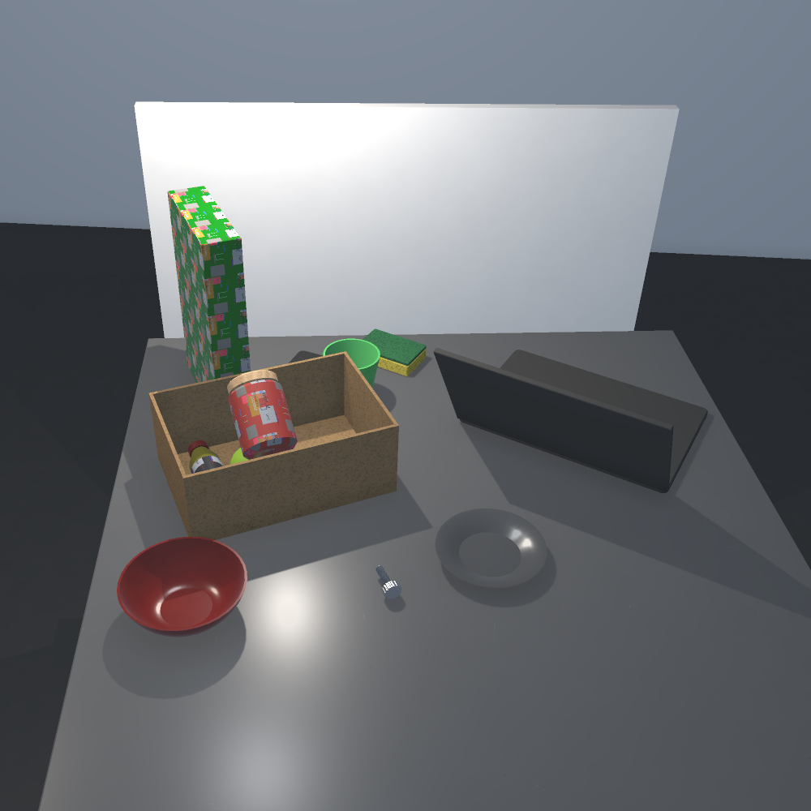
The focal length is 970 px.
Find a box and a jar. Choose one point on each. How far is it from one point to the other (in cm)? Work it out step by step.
Box: at (209, 285), depth ≈ 137.0 cm
Jar: at (260, 414), depth ≈ 131.4 cm
Offset in the image plane ≈ 19.8 cm
Depth offset = 137.0 − 131.4 = 5.6 cm
Straight-line distance = √(offset in the image plane² + depth offset²) = √(19.8² + 5.6²) = 20.6 cm
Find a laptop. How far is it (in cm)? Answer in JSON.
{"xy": [575, 415], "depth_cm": 133.4}
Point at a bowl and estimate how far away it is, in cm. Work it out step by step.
Position in the image: (182, 585)
Opposite edges: (117, 587), (245, 587)
Span in pixels = 245 − 117 = 128 px
Physical span ≈ 15.4 cm
Distance = focal length × physical span ÷ span in pixels = 970 × 15.4 ÷ 128 = 116.7 cm
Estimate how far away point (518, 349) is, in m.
1.707
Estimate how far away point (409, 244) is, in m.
1.892
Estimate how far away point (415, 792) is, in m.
1.027
